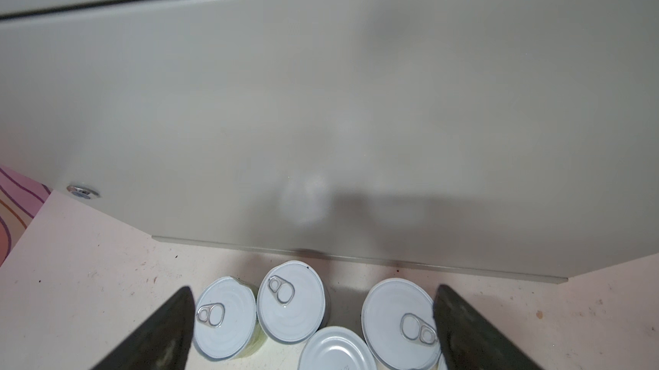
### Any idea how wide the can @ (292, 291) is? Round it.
8 centimeters

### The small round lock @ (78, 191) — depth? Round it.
25 centimeters

